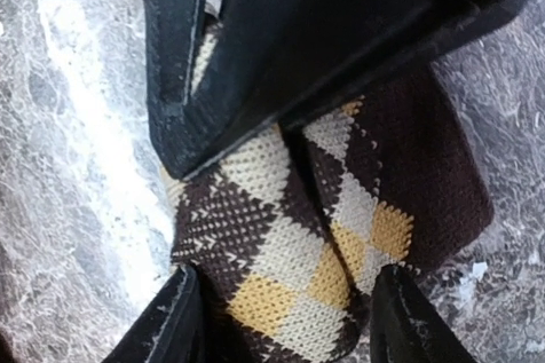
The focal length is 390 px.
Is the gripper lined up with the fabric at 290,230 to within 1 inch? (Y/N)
Y
